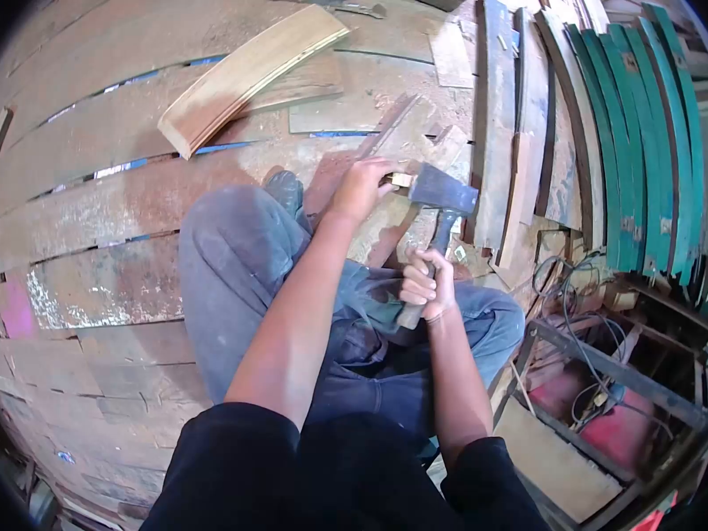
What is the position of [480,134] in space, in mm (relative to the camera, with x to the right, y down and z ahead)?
(294, -306, 530)

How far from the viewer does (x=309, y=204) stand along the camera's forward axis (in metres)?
0.482

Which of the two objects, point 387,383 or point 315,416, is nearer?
point 315,416

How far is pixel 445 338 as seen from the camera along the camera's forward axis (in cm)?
38.0

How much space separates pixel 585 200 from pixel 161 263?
108.1 centimetres

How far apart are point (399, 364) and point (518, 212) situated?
442 millimetres

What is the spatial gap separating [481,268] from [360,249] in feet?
1.196

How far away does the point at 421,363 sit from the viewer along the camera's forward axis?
0.488 metres

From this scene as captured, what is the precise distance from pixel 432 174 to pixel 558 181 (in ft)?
1.515

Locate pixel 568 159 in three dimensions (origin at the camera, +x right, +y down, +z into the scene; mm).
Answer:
(605, -299, 543)

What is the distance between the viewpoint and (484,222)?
0.553 meters

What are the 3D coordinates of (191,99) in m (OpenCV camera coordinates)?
(-0.271, -0.271, 0.324)

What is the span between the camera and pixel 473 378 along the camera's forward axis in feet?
1.105

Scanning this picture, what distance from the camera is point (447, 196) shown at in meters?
0.415

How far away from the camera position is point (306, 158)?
0.464 meters

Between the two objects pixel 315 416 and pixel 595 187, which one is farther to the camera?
pixel 595 187

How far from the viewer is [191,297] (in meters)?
0.258

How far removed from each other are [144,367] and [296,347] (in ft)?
1.749

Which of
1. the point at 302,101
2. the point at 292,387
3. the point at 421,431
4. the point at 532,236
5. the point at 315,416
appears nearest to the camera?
the point at 292,387

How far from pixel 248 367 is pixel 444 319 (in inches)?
11.65

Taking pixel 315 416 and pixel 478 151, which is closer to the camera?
pixel 315 416

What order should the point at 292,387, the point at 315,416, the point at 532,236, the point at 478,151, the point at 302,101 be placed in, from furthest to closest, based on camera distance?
the point at 532,236
the point at 478,151
the point at 302,101
the point at 315,416
the point at 292,387

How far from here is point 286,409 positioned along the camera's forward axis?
19.0cm
